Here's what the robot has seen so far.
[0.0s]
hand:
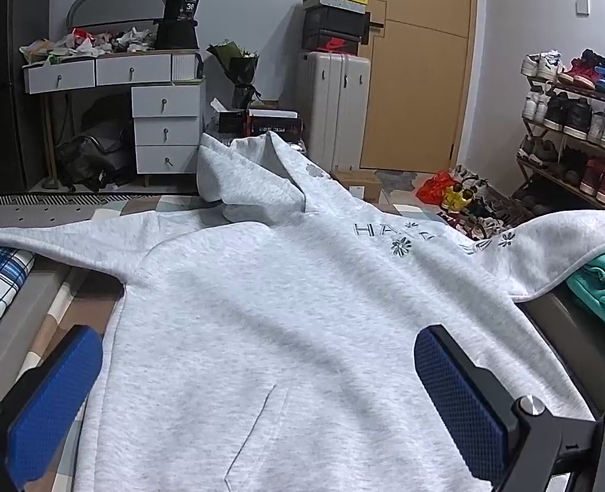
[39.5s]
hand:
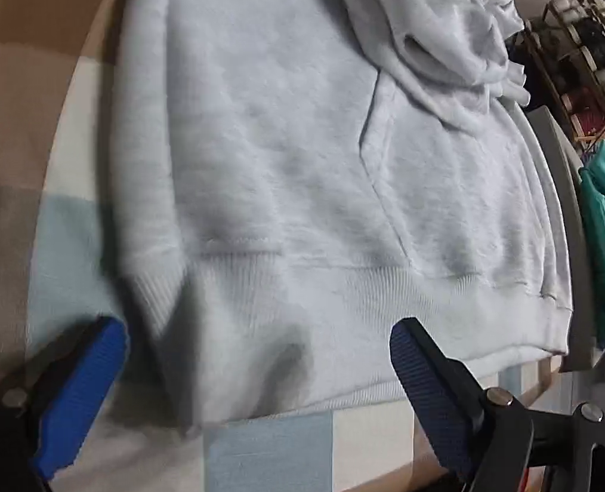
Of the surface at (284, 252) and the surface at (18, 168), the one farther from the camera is the surface at (284, 252).
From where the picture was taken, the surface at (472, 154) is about 0.29 meters away.
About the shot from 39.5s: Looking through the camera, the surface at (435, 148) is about 0.25 meters away.
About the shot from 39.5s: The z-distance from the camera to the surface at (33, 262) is 0.10 meters.
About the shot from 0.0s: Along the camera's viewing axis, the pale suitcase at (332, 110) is 1.59 meters out.
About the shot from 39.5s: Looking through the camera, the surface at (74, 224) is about 0.11 meters away.
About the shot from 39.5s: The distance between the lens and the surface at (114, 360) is 0.10 meters.
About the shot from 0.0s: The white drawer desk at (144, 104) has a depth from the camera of 1.47 meters.
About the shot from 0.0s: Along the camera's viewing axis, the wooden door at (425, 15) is 1.89 meters out.
